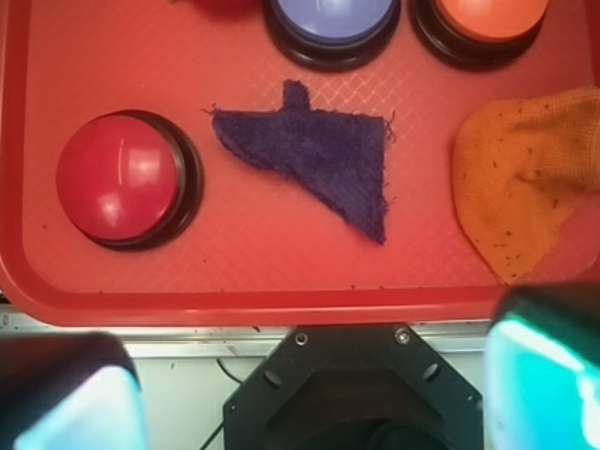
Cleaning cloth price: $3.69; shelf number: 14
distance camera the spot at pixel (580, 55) approx. 28.6 cm
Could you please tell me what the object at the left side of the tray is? A red push button
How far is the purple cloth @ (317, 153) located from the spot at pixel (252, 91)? approx. 6.4 cm
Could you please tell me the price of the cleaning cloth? The cleaning cloth costs $3.69.
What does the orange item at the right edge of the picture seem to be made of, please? Knitted fabric
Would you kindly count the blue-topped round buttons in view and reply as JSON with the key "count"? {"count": 1}
